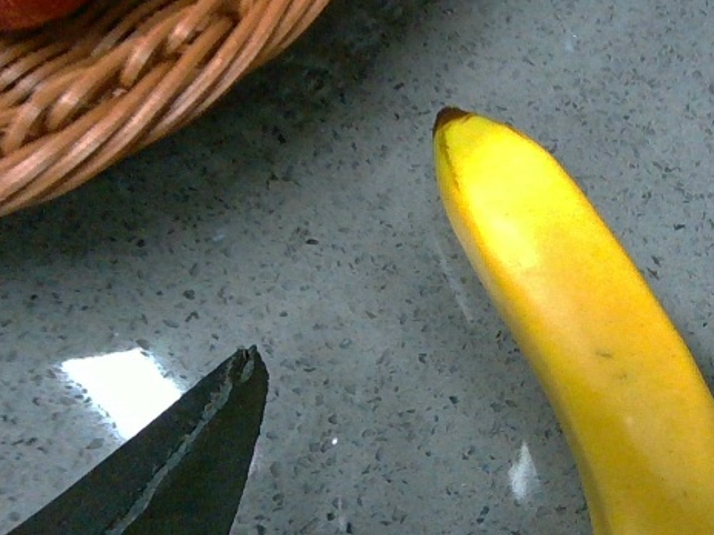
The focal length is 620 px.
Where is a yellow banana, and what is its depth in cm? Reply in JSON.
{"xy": [676, 514], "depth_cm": 12.5}
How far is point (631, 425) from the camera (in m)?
0.130
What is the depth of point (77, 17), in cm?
16.2
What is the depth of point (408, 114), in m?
0.184
